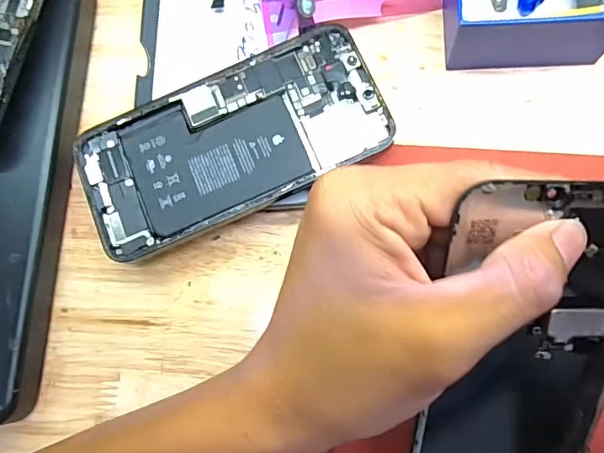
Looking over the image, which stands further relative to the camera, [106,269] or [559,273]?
[106,269]

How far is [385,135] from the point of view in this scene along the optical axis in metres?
0.249

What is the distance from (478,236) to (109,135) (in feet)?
0.667

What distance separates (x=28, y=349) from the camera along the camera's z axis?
0.258 m

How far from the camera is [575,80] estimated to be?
0.266m

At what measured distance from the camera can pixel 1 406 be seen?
0.245 meters

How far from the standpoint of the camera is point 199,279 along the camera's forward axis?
271mm

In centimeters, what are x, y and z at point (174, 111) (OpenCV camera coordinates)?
(-6.8, -6.1, 26.8)

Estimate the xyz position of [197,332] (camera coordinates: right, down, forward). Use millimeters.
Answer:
(-55, 56, 262)

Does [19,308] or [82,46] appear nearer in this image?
[19,308]

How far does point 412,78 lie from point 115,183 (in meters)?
0.172

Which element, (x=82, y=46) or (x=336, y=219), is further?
(x=82, y=46)

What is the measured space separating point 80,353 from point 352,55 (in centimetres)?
21.6

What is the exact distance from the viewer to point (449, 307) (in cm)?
13.3

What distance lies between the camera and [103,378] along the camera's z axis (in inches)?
10.40

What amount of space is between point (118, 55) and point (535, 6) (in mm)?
241

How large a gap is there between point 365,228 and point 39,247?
20.2 cm

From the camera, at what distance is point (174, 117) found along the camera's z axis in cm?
26.7

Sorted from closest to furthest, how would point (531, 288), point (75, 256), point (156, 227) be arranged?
point (531, 288) → point (156, 227) → point (75, 256)

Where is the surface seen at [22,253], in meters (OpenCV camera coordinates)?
(-0.145, 0.014, 0.261)

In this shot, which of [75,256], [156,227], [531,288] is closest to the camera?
[531,288]

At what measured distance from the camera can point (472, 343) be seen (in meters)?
0.133

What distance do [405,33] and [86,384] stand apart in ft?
0.865
